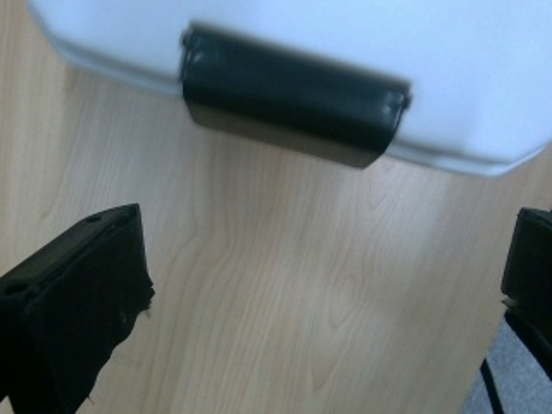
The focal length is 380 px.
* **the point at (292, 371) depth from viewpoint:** 30 cm
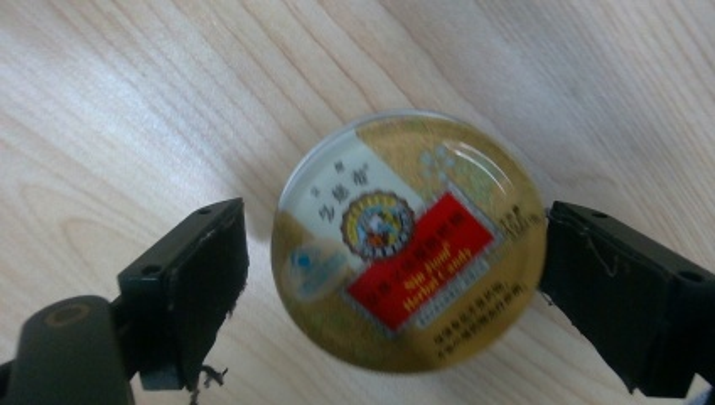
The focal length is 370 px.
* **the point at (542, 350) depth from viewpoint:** 13 cm
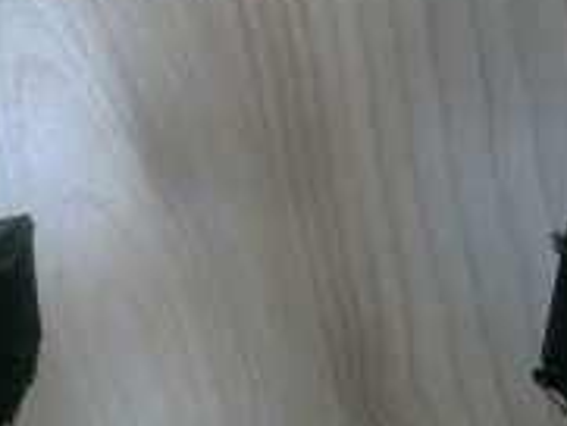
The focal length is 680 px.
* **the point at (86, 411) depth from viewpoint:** 16 cm
